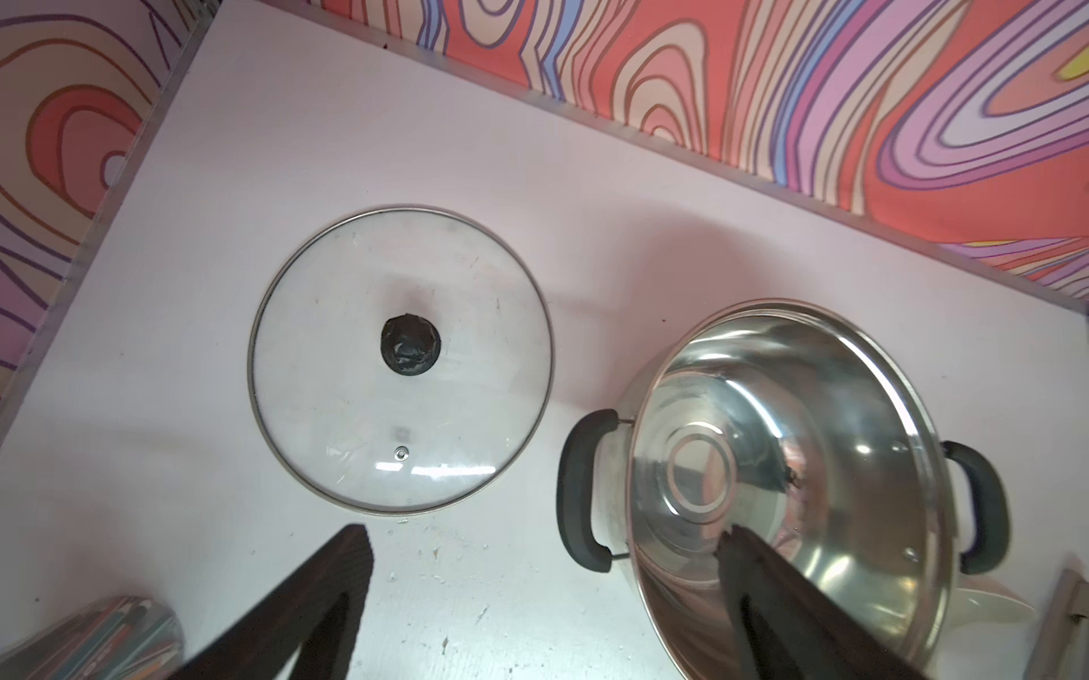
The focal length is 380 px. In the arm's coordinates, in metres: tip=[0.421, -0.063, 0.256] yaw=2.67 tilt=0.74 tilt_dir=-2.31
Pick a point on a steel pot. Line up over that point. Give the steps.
Steel pot: at (769, 430)
Where the gripper would land: (481, 468)
Gap right in the image ≈ 0.287 m
Gap up in the image ≈ 0.027 m
Image right, in the arm's axes = (cos(yaw), sin(yaw)) = (cos(2.67), sin(2.67)) = (-0.891, 0.454)
Image up, in the arm's axes = (-sin(yaw), cos(yaw)) = (-0.454, -0.891)
Move = gap right × image right + gap up × image up = 0.287 × (-0.891, 0.454) + 0.027 × (-0.454, -0.891) = (-0.268, 0.106) m
Goal = tip + move = (0.421, -0.063) + (-0.268, 0.106) = (0.153, 0.043) m
Distance to move = √((-0.268)² + 0.106²) = 0.288 m
Already lined up (within 0.02 m)? 0.288 ≥ 0.02, so no
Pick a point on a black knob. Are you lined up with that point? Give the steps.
Black knob: at (410, 336)
Where the gripper would land: (481, 468)
Gap right in the image ≈ -0.059 m
Gap up in the image ≈ 0.093 m
Image right, in the arm's axes = (cos(yaw), sin(yaw)) = (cos(2.67), sin(2.67)) = (-0.891, 0.454)
Image up, in the arm's axes = (-sin(yaw), cos(yaw)) = (-0.454, -0.891)
Move = gap right × image right + gap up × image up = -0.059 × (-0.891, 0.454) + 0.093 × (-0.454, -0.891) = (0.010, -0.110) m
Goal = tip + move = (0.421, -0.063) + (0.010, -0.110) = (0.431, -0.173) m
Distance to move = √(0.010² + (-0.110)²) = 0.110 m
Lined up (within 0.02 m)? 0.110 ≥ 0.02, so no
